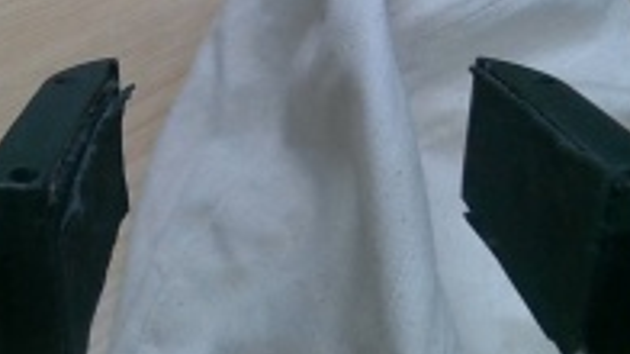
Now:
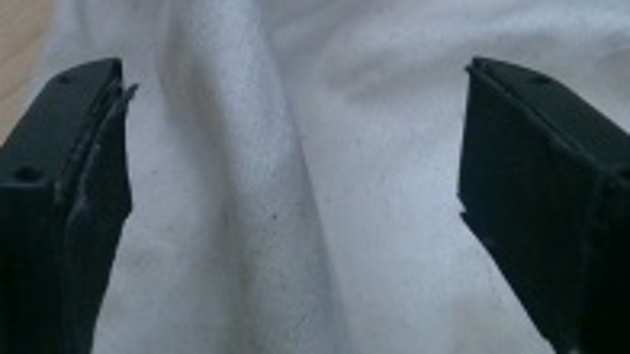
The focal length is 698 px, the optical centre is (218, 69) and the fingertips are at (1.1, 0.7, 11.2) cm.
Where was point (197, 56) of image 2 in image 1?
[344, 68]
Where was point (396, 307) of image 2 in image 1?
[455, 317]
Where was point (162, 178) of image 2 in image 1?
[280, 185]
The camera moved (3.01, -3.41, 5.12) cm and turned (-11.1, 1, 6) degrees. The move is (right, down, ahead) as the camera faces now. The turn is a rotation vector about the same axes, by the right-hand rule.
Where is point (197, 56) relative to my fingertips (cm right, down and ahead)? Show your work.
In image 1: (344, 68)
Lens distortion: small
Without the rotation = (344, 68) rotated by (11.1, -1, -6) degrees = (326, -81)
Disparity in y = -81 − 56 = -137 px
Pixels from centre = -81 − 69 = -150 px
Depth = (focal length × move down − pixels from centre × move ahead) / disparity = (698 × (-3.41) − (-150) × 5.12) / (-137) = (-2380.18 − (-768)) / (-137) = -1612.18 / (-137) = 11.8 cm
Right of the camera = (x − centre x) × depth / focal length = (197 − 218) × 11.8 / 698 = -0.4 cm
Down from the camera = (y − centre y) × depth / focal length = (56 − 69) × 11.8 / 698 = -0.2 cm
From the fingertips = (right, down, depth) − fingertips = (-0.4, -0.2, 11.8) − (1.1, 0.7, 11.2) = (-1.5, -0.9, 0.6) cm
Between the fingers? maybe
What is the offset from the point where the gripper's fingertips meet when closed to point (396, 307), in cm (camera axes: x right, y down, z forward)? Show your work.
In image 1: (455, 317)
Lens distortion: small
Without the rotation = (455, 317) rotated by (11.1, -1, -6) degrees = (448, 148)
Disparity in y = 148 − 307 = -159 px
Pixels from centre = 148 − 69 = 79 px
Depth = (focal length × move down − pixels from centre × move ahead) / disparity = (698 × (-3.41) − 79 × 5.12) / (-159) = (-2380.18 − 404.48) / (-159) = -2784.66 / (-159) = 17.5 cm
Right of the camera = (x − centre x) × depth / focal length = (396 − 218) × 17.5 / 698 = 4.5 cm
Down from the camera = (y − centre y) × depth / focal length = (307 − 69) × 17.5 / 698 = 6.0 cm
From the fingertips = (right, down, depth) − fingertips = (4.5, 6.0, 17.5) − (1.1, 0.7, 11.2) = (3.4, 5.3, 6.3) cm
Between the fingers? no
